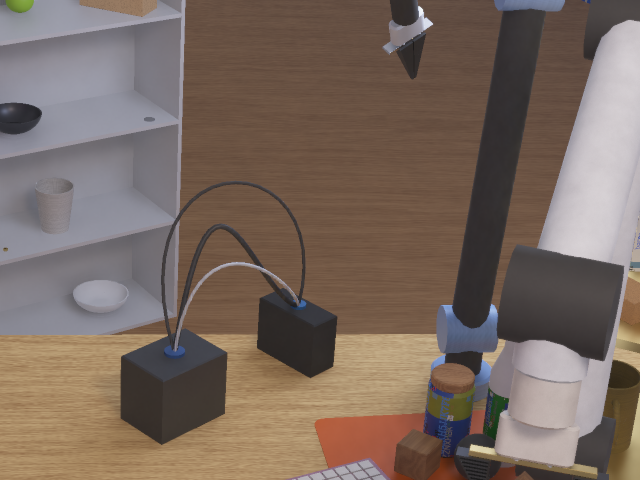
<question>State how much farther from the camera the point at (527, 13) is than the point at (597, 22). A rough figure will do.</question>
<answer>0.3 m.</answer>
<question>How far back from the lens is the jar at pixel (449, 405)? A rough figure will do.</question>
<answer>2.2 m.</answer>
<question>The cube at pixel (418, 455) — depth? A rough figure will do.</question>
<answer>2.1 m.</answer>
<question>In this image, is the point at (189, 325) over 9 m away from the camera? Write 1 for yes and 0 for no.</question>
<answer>0</answer>
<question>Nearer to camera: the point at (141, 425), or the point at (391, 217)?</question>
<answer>The point at (141, 425).</answer>
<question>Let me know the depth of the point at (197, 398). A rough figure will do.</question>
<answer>2.2 m.</answer>
